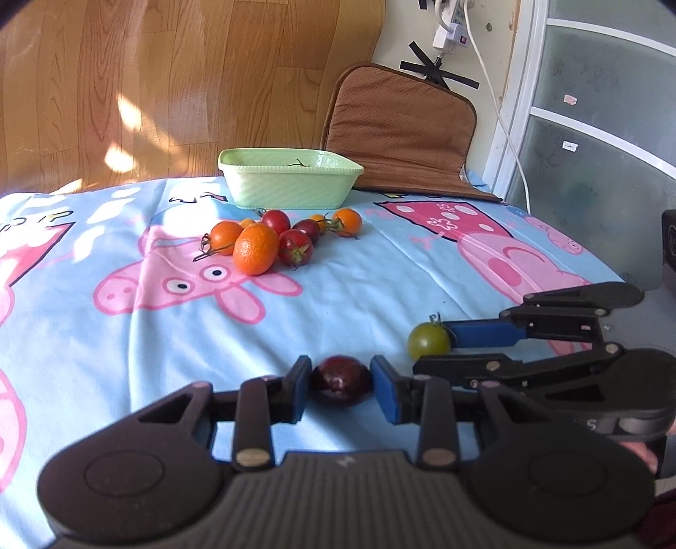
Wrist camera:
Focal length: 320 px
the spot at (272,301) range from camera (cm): 21.0
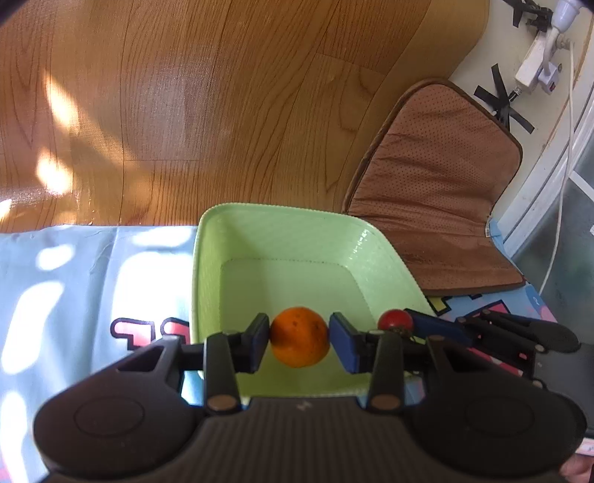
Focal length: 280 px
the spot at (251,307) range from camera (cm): 22.4
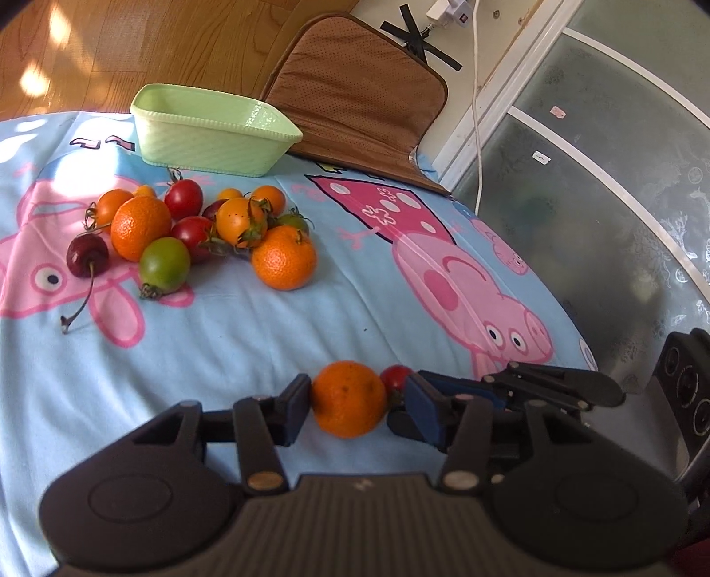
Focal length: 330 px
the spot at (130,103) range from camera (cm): 30.7
